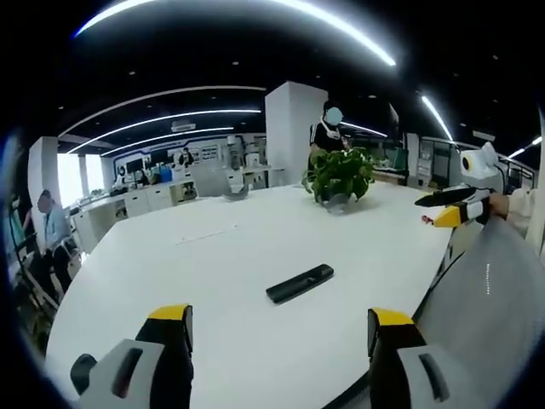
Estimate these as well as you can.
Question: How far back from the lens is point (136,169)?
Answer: About 3725mm

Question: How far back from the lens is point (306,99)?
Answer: About 2705mm

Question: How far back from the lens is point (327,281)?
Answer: About 352mm

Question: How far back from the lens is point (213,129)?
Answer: About 5022mm

